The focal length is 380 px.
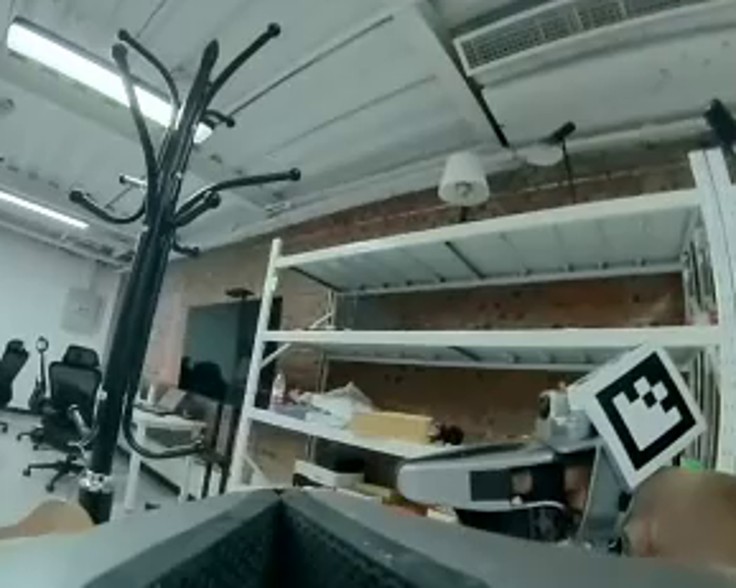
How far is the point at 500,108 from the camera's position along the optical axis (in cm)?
181.2

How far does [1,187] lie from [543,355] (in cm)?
478.9

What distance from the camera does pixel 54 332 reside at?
4.201 meters

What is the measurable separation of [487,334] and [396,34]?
4.984ft

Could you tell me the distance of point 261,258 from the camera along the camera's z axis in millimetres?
3362

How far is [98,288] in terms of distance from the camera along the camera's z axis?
4776 millimetres

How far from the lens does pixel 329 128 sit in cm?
252.7

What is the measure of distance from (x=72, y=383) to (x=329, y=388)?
2316mm

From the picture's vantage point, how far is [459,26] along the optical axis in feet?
5.690

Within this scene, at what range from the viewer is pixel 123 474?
9.459ft

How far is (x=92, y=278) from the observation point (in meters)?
4.732

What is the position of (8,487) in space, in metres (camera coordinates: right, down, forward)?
(-2.506, 1.438, 1.791)

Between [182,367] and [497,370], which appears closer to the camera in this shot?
[497,370]

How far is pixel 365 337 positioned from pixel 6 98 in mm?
3202

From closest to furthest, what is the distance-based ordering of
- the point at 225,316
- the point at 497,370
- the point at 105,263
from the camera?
1. the point at 497,370
2. the point at 225,316
3. the point at 105,263

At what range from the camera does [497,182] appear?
7.344ft

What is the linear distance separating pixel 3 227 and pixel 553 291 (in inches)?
242.11

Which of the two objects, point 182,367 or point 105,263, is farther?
point 105,263

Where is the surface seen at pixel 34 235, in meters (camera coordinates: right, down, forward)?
(-4.396, -0.858, 3.872)

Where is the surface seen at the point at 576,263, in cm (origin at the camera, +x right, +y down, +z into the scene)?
(96.5, -14.1, 175.2)

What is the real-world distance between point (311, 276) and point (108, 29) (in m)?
1.902

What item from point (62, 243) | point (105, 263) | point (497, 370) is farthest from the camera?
point (105, 263)

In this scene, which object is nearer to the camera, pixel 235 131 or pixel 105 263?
pixel 235 131
